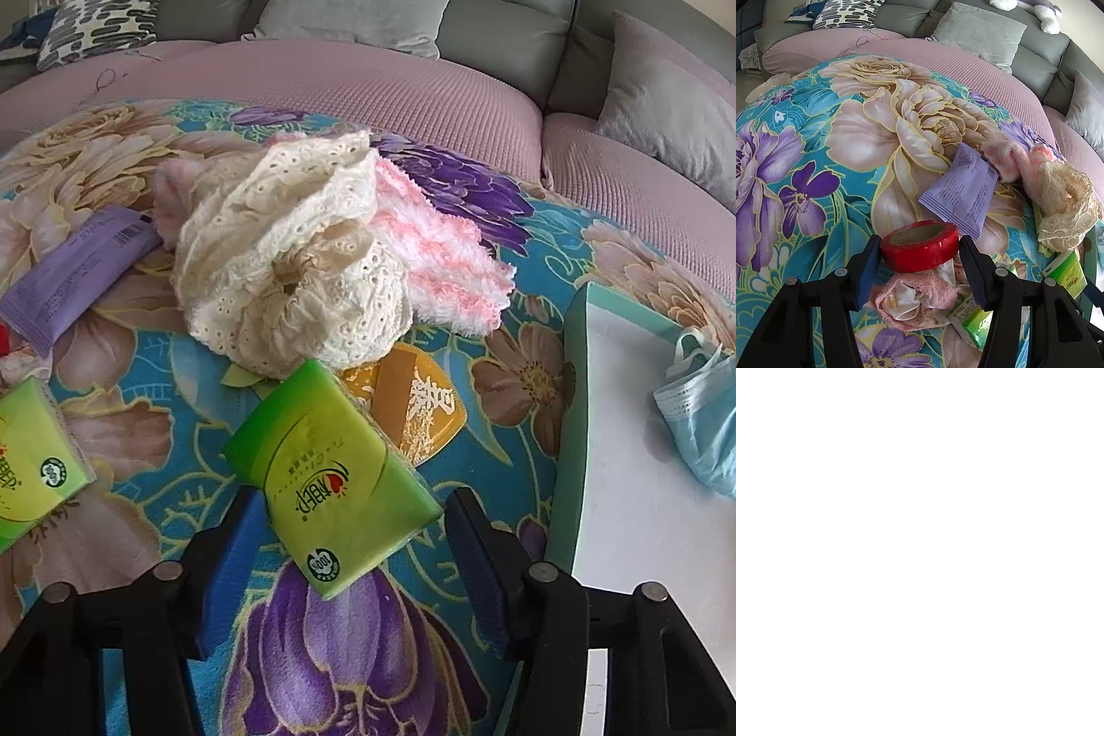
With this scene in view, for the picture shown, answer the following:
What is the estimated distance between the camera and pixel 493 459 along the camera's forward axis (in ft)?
0.505

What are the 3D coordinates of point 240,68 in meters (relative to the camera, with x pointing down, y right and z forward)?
(-0.433, -0.175, 0.431)

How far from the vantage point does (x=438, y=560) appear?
13.0cm

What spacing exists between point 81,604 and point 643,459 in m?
0.223

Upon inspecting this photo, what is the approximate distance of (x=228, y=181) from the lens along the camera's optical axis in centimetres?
11.1

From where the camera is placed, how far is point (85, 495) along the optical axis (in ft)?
0.400

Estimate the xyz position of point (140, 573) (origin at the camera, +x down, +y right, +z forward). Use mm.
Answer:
(72, -81, 111)

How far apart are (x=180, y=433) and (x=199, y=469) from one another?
0.017m

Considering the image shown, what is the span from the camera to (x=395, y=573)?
126 millimetres

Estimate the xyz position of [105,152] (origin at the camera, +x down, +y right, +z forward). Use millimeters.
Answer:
(-197, -230, 260)

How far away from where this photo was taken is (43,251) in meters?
0.190

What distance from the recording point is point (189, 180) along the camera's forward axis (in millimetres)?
173

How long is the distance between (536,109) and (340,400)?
0.826 m

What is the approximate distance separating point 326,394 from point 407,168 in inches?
8.94

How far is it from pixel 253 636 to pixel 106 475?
0.274ft

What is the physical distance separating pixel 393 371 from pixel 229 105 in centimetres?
37.7

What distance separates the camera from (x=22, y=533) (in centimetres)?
9.6

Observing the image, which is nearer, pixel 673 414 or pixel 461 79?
pixel 673 414

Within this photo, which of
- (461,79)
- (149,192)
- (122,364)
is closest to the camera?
(122,364)

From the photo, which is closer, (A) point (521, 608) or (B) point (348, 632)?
(A) point (521, 608)

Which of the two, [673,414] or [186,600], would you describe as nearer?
[186,600]

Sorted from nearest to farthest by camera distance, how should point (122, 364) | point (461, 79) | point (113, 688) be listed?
point (113, 688)
point (122, 364)
point (461, 79)

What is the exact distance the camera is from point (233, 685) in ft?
0.312
